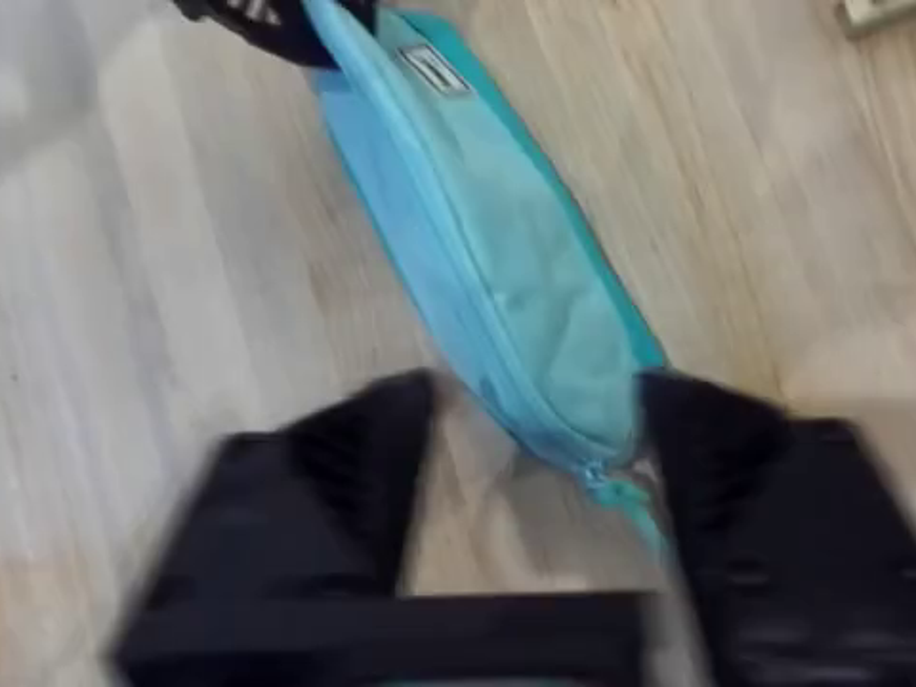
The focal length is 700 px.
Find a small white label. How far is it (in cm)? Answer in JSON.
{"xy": [420, 56], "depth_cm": 30.4}
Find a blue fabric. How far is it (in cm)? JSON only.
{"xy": [544, 336], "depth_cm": 24.9}
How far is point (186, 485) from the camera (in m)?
0.371
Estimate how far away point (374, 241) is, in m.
0.354
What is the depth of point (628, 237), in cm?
32.5
